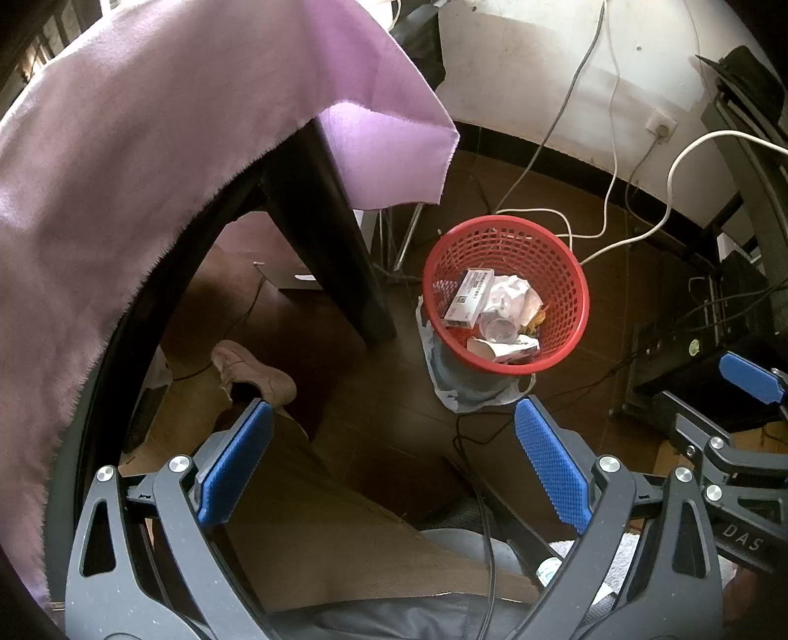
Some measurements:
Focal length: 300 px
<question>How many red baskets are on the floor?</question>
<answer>There is one red basket.</answer>
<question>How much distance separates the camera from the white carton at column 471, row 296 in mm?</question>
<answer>391 millimetres.</answer>
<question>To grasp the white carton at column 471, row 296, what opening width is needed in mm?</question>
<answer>42 millimetres.</answer>
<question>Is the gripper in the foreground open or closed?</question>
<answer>The gripper is open.</answer>
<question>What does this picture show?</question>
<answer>A gripper with blue pads is held over a dark tiled floor, with a red plastic basket of rubbish, a table draped in pinkish-purple cloth, and cables running along a white wall.</answer>
